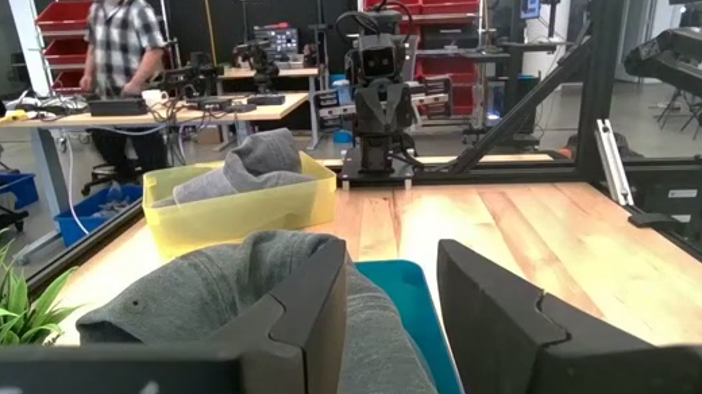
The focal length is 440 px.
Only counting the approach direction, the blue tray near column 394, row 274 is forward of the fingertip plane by 20.8 cm.
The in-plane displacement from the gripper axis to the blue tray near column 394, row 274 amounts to 2.1 cm right and 13.0 cm down.
